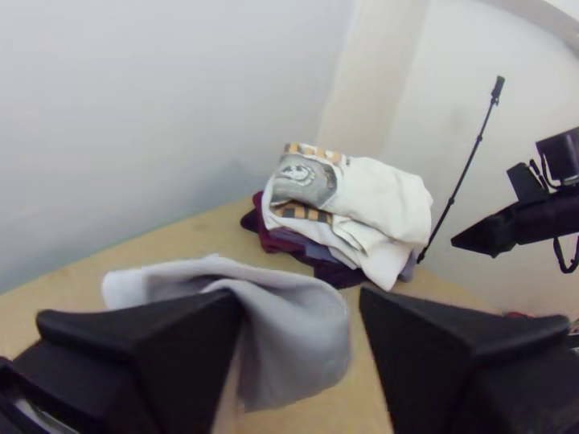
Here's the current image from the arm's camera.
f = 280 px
The depth of the point at 260,67 is 60 centimeters.
Between the point at 496,336 and the point at 132,146, the distance is 54 centimeters.
From the camera's viewpoint, the farther of the point at 496,336 and the point at 277,174 is the point at 277,174.
The point at 360,245 and the point at 260,67 are 47 centimeters apart.
